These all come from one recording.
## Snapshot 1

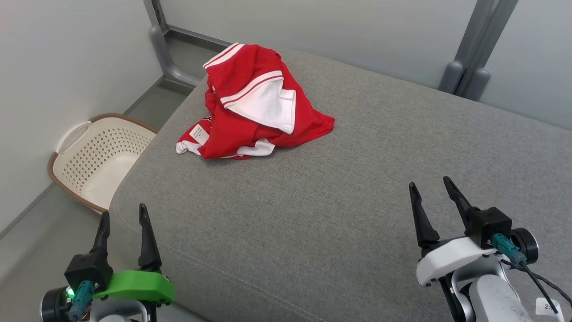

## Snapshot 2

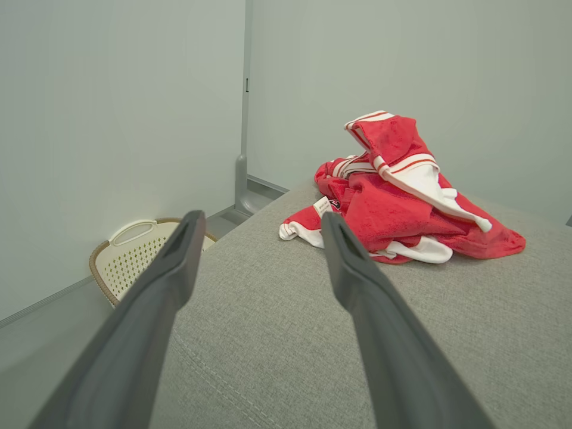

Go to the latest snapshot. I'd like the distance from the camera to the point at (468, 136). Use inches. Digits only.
29.4
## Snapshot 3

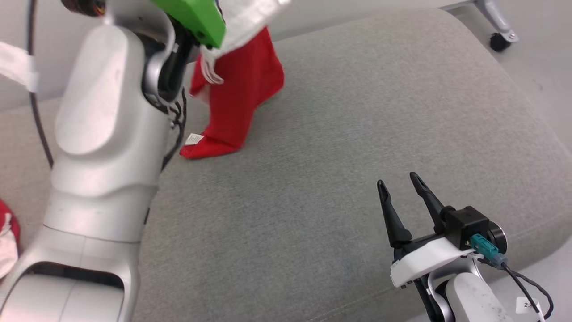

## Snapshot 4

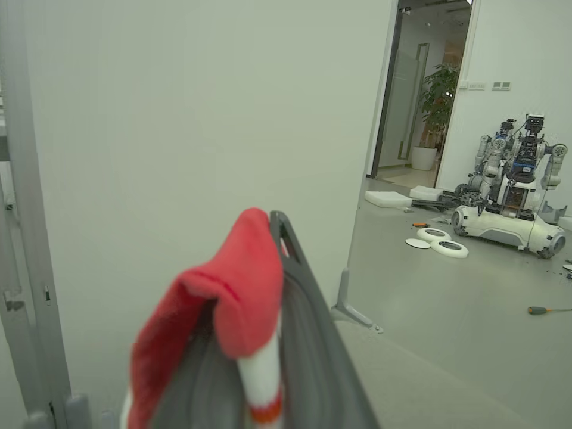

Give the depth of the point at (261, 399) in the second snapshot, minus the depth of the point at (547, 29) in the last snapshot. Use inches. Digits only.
-91.6
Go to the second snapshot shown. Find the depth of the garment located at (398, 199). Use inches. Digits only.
12.4
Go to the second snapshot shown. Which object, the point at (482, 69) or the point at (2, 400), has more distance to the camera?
point at (482, 69)
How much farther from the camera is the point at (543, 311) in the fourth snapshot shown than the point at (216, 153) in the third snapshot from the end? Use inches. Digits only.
26.5
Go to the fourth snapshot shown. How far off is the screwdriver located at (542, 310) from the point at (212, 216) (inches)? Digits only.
64.0
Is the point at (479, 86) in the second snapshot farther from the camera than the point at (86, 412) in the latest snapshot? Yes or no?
Yes.
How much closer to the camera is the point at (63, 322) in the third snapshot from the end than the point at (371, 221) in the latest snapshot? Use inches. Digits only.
73.7
